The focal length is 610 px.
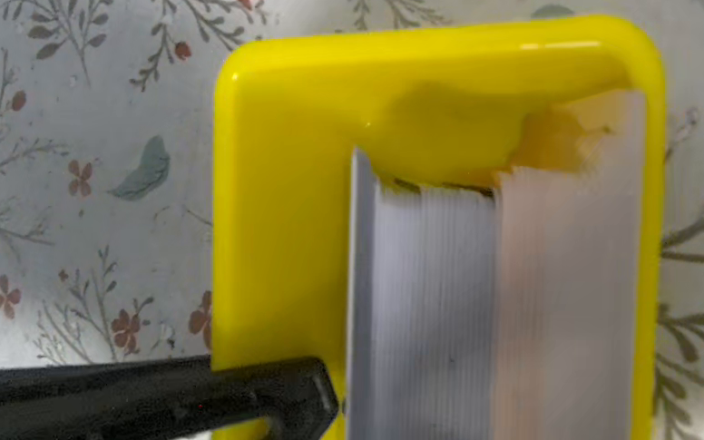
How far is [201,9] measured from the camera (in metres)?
0.20

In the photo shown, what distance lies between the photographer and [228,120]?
0.460 ft

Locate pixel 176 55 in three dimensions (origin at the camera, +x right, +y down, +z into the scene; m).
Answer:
(-0.050, -0.047, 0.206)

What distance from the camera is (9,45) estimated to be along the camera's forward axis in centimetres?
25.0

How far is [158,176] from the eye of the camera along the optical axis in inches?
8.37

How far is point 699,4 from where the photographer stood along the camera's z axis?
11.8 cm

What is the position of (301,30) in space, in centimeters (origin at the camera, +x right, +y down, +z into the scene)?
(-1.2, -5.0, 18.0)

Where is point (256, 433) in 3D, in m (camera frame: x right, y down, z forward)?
(-0.019, 0.044, 0.147)

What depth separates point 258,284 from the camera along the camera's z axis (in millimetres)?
147

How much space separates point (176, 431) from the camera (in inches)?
5.20

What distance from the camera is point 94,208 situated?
22.9 centimetres

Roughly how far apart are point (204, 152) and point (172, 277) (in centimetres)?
3.8

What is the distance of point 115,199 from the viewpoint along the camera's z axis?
22.4 cm
